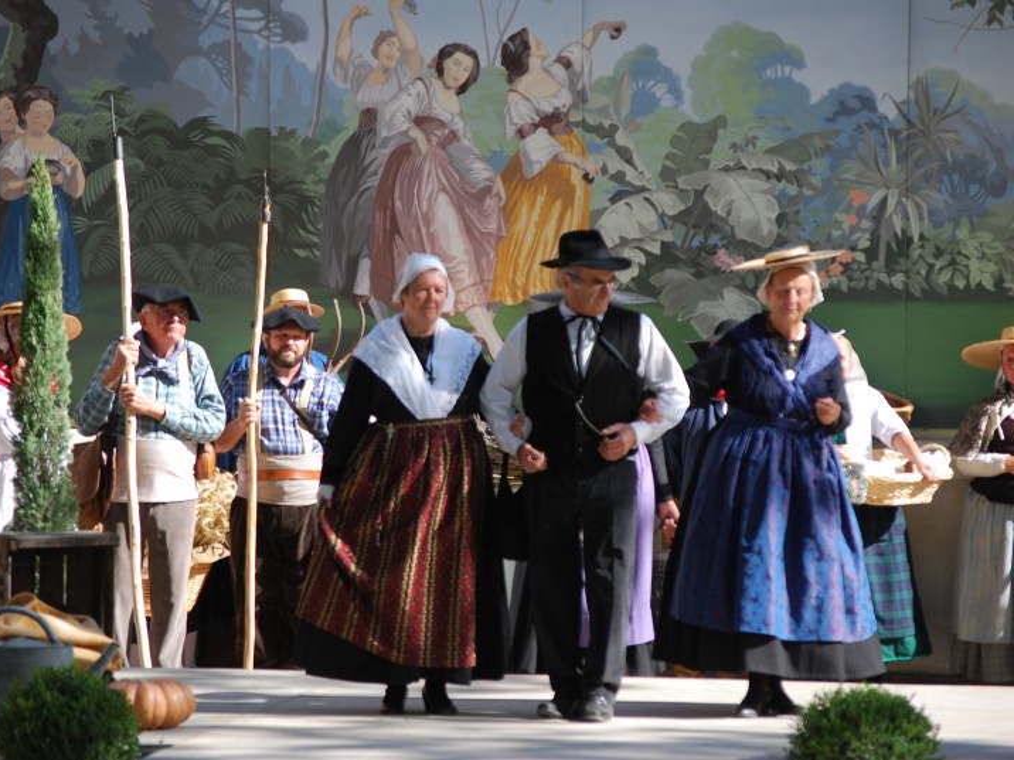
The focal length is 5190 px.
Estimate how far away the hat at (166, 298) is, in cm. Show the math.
Opposite edges: (132, 296), (195, 305)
True span parallel to the image plane ~ 25.3 cm
Span in the image = sqrt((195 - 132)**2 + (305 - 296)**2) = 64 px
Distance from the camera = focal length * true span / span in the image = 5190 * 25.3 / 64 = 2051.7 cm
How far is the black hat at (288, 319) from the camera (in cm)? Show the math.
Opposite edges: (262, 320), (320, 322)
True span parallel to the image plane ~ 23.3 cm
Span in the image = sqrt((320 - 262)**2 + (322 - 320)**2) = 58 px
Distance from the camera = focal length * true span / span in the image = 5190 * 23.3 / 58 = 2084.9 cm
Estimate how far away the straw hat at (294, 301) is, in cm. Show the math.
Opposite edges: (265, 306), (324, 312)
True span parallel to the image plane ~ 25.7 cm
Span in the image = sqrt((324 - 265)**2 + (312 - 306)**2) = 59 px
Distance from the camera = focal length * true span / span in the image = 5190 * 25.7 / 59 = 2260.7 cm
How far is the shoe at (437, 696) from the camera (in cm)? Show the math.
Opposite edges: (424, 710), (458, 710)
True span parallel to the image plane ~ 12.2 cm
Span in the image = 458 - 424 = 34 px
Distance from the camera = focal length * true span / span in the image = 5190 * 12.2 / 34 = 1862.3 cm
